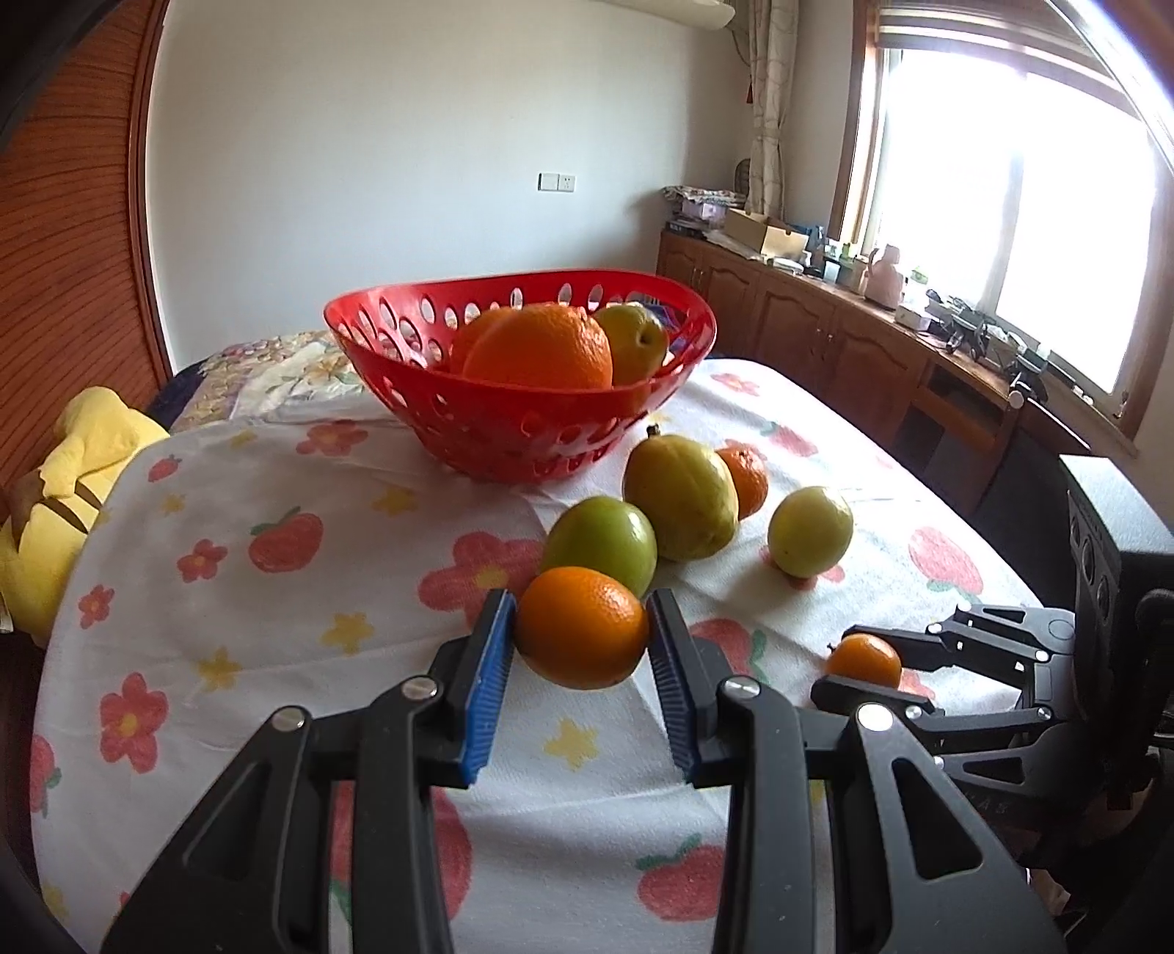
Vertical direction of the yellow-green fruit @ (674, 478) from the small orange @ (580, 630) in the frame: up
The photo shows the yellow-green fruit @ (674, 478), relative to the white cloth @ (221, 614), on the right.
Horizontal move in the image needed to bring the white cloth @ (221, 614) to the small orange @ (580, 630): right.
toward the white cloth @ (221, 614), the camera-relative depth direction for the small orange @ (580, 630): farther
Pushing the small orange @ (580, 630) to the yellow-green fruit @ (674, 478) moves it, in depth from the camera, farther
